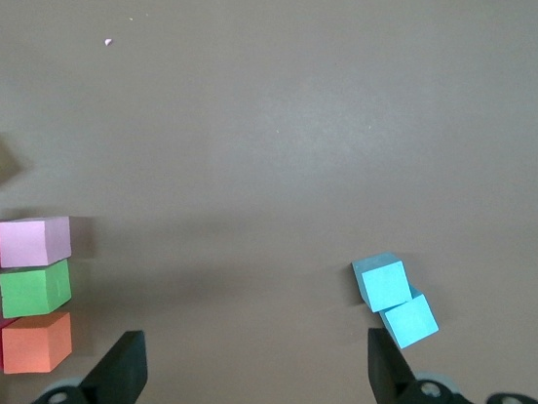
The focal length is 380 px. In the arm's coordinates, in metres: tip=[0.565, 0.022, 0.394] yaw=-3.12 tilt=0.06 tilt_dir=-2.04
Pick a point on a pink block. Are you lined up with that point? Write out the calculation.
Pink block: at (30, 241)
Where the gripper would land: (265, 220)
Error right in the image ≈ -0.303 m
Error up in the image ≈ -0.013 m
Image right, in the arm's axes = (cos(yaw), sin(yaw)) = (cos(-3.12), sin(-3.12)) = (-1.000, -0.022)
Image up, in the arm's axes = (-sin(yaw), cos(yaw)) = (0.022, -1.000)
Move = error right × image right + error up × image up = -0.303 × (-1.000, -0.022) + (-0.013) × (0.022, -1.000) = (0.303, 0.020) m
New position = tip + move = (0.565, 0.022) + (0.303, 0.020) = (0.868, 0.042) m
Length of the move = √(0.303² + 0.020²) = 0.304 m
Lined up (within 0.02 m)? 0.304 ≥ 0.02, so no
